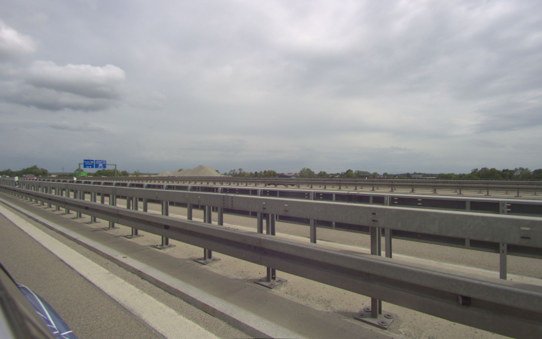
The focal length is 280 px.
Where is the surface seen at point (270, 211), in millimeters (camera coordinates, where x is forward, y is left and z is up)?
(11589, -126, -1701)

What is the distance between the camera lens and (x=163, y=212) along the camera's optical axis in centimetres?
1150

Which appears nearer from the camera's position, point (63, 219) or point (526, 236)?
point (526, 236)

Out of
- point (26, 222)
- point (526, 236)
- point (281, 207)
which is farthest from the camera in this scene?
point (281, 207)

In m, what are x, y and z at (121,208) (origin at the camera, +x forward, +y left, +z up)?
(12.16, 6.28, -1.69)

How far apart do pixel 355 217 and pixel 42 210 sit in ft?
40.7

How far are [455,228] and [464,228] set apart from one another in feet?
0.68

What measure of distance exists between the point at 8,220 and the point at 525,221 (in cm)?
1282

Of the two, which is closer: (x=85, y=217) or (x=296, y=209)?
(x=85, y=217)

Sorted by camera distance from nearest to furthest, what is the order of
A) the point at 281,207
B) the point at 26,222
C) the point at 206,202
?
the point at 26,222 < the point at 281,207 < the point at 206,202

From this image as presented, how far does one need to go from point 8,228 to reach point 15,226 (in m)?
0.28

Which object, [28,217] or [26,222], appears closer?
[26,222]

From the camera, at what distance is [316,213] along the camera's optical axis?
34.9ft

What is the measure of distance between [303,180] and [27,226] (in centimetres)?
1939

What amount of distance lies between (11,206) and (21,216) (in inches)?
164

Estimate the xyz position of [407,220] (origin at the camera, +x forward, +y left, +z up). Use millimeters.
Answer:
(8842, -4406, -1590)

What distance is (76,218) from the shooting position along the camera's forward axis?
8.97 meters

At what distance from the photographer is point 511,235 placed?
22.0 ft

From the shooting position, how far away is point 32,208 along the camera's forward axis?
12108 millimetres

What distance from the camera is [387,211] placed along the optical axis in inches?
161

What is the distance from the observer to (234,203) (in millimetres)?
14720

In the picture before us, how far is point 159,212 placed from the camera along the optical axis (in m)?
11.4

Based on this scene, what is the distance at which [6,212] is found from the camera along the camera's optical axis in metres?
11.6
